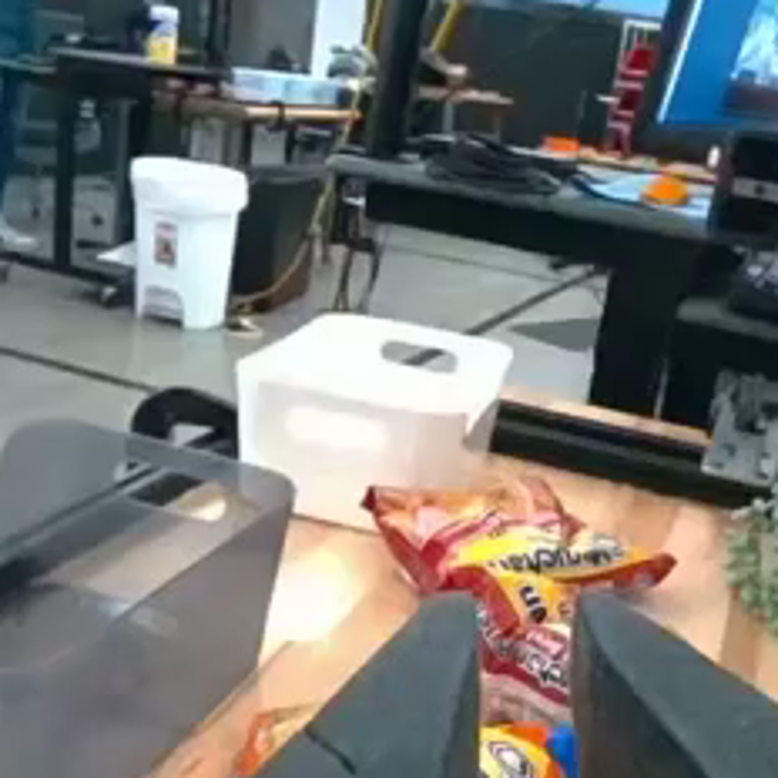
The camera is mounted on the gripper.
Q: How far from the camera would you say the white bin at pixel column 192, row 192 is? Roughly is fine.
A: That's 389cm.
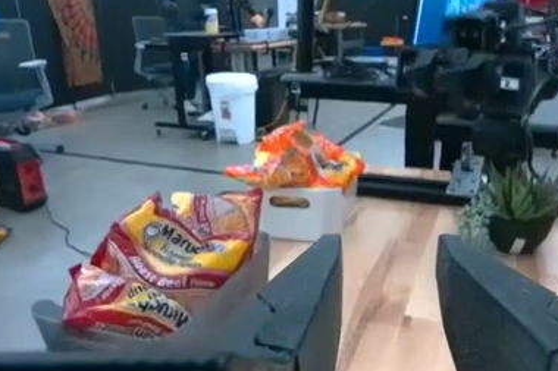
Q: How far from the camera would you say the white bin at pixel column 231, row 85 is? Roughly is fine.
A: That's 399cm.
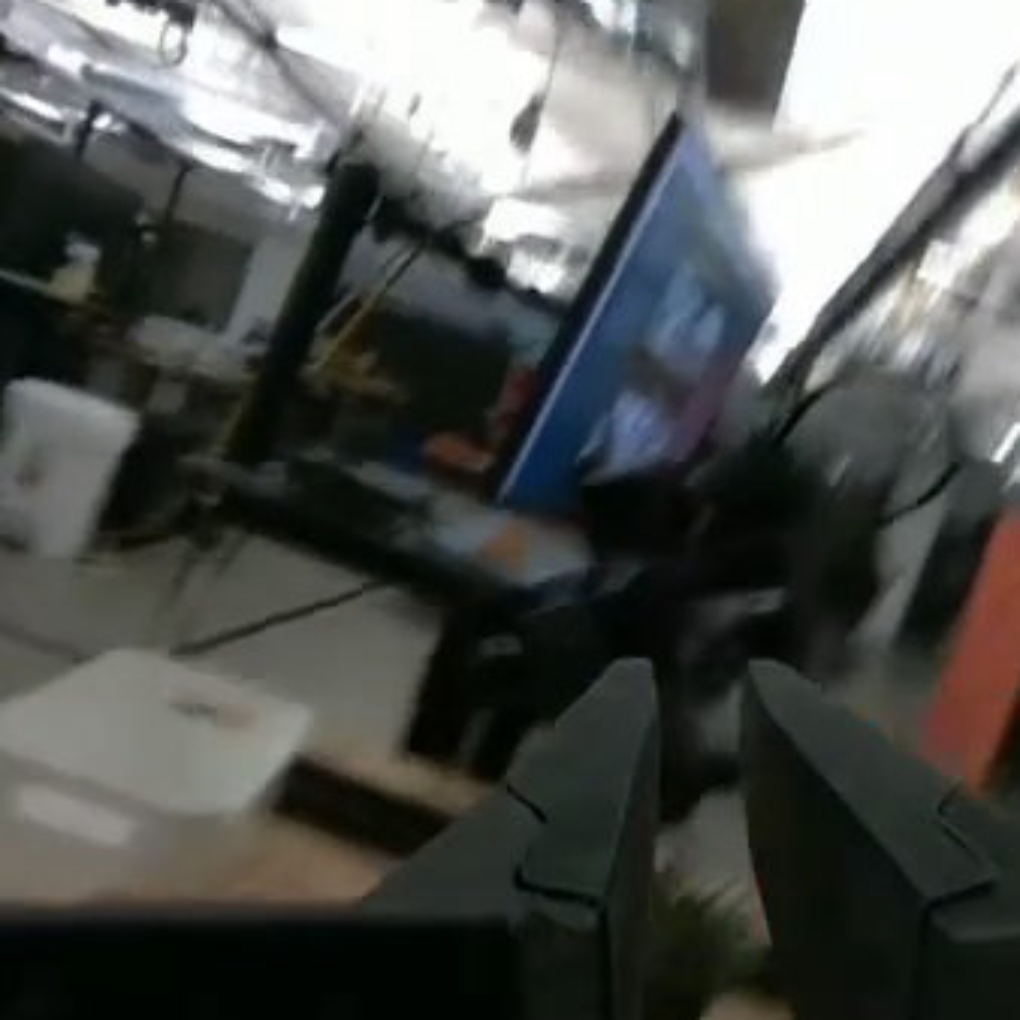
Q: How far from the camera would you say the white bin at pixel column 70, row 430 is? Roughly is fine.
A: That's 354cm.
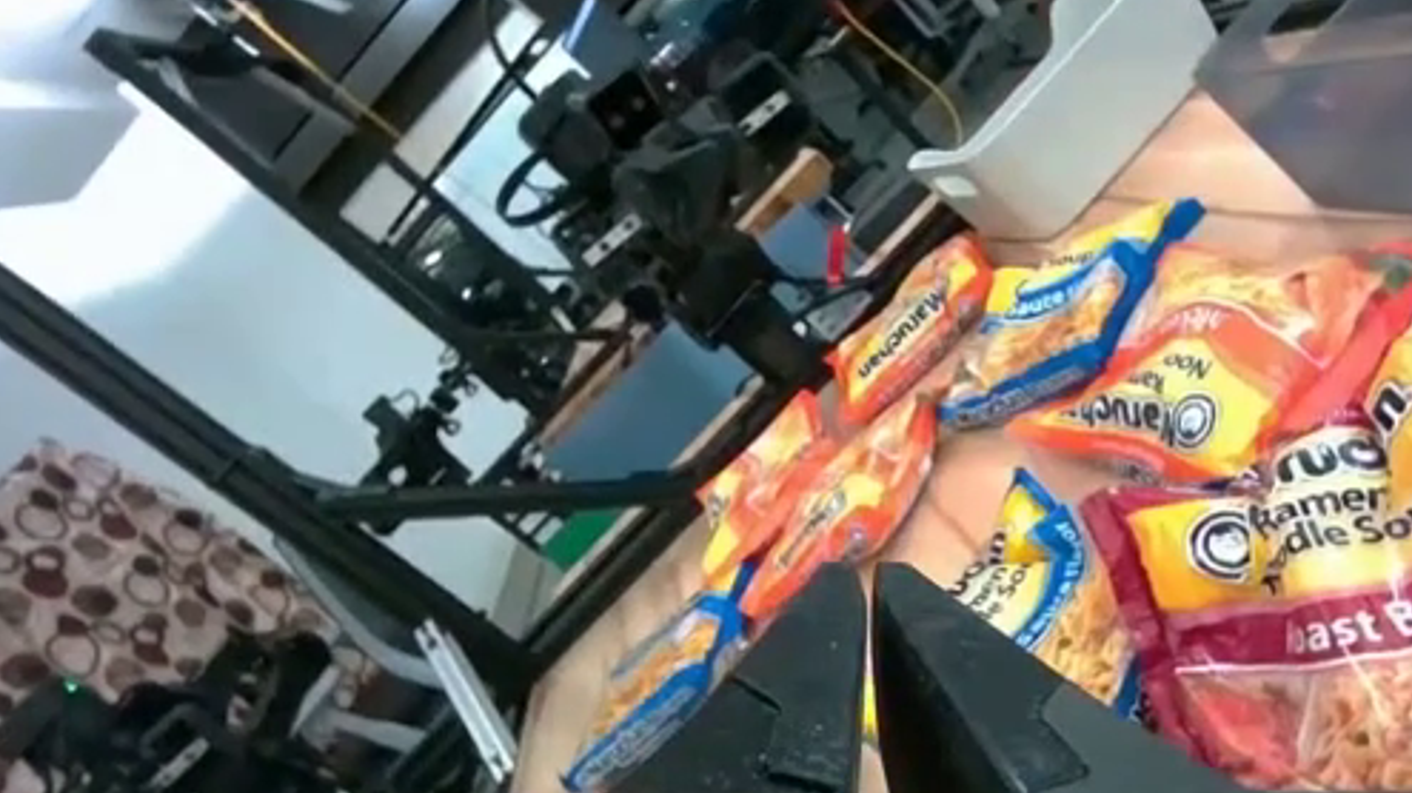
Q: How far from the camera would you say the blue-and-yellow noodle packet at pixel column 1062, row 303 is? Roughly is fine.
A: That's 46cm.
